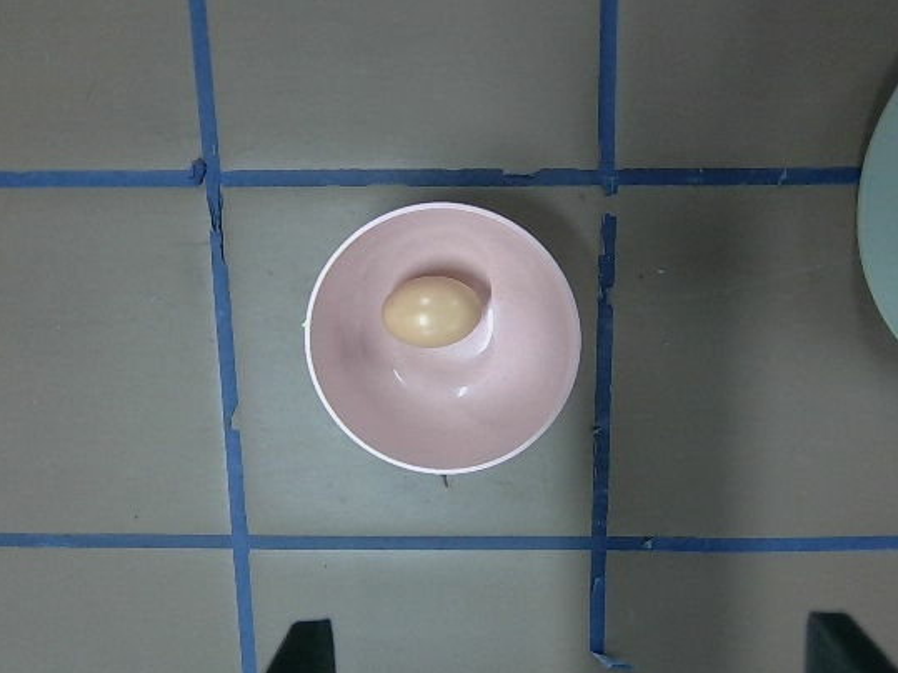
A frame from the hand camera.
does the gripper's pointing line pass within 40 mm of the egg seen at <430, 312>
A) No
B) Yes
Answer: A
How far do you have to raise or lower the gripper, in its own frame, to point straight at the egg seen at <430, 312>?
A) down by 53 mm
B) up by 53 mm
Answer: B
